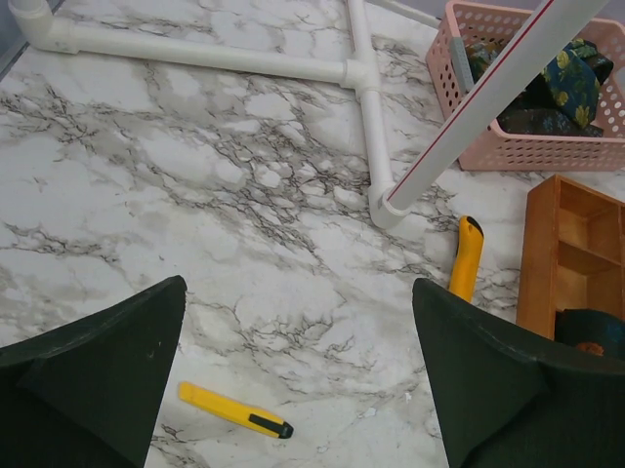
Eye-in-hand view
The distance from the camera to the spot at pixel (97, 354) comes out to 9 centimetres.
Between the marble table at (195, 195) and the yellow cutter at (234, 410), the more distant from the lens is the marble table.
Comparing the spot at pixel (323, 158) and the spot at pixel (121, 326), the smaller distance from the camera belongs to the spot at pixel (121, 326).
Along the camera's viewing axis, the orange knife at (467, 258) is 41 centimetres out.
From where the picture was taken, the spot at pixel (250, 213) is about 40 centimetres away.
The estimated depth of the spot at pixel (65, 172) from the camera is 37 centimetres.
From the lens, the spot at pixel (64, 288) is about 33 centimetres away.
